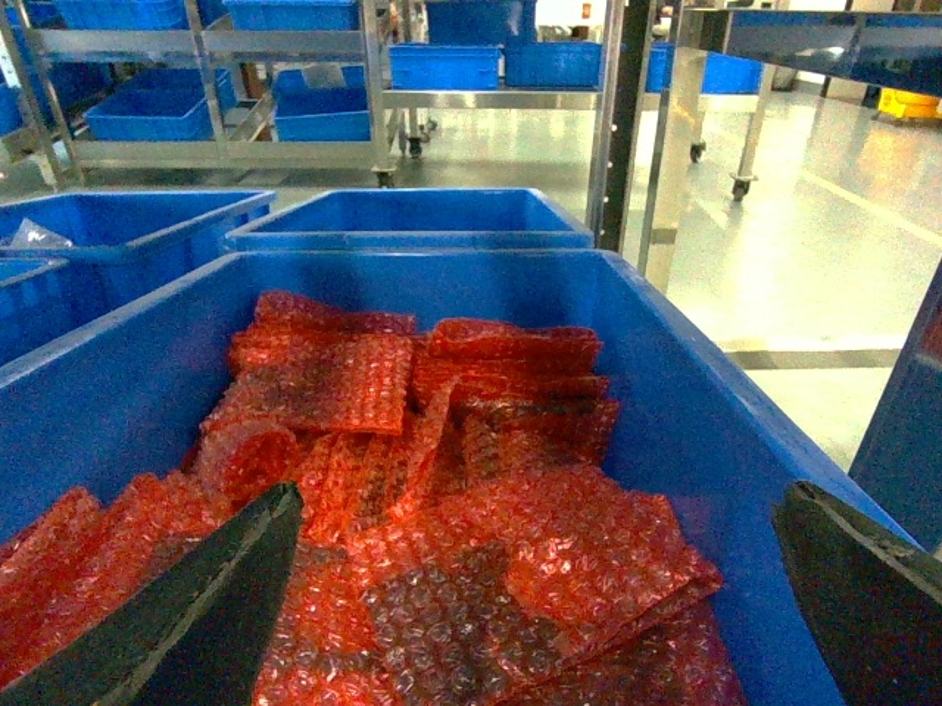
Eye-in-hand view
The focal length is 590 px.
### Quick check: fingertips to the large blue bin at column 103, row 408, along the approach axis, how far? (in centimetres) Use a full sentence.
Looking down the gripper's axis, the fingertips are behind the large blue bin at column 103, row 408 by 19.1 centimetres.

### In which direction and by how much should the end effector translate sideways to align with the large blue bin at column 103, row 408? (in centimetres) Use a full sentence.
The sideways correction needed to align the end effector with the large blue bin at column 103, row 408 is 22.2 centimetres to the left.

